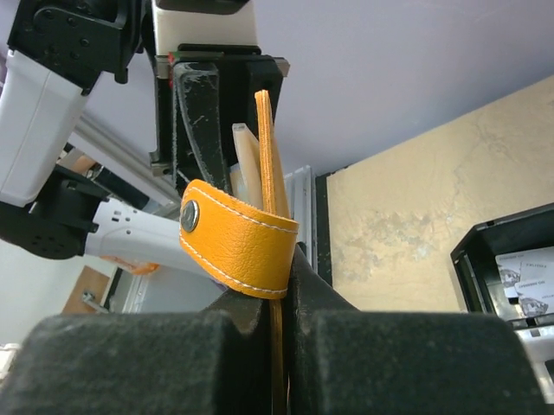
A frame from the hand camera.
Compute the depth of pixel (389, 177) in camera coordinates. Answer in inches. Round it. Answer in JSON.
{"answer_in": 24}
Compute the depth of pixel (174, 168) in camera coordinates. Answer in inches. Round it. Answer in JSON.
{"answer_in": 9}
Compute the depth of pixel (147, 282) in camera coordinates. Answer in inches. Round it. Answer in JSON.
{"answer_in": 36}
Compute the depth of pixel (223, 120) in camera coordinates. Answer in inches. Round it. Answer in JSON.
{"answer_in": 8}
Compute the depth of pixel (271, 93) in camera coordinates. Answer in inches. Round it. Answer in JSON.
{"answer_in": 8}
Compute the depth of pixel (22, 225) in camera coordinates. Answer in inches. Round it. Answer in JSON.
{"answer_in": 14}
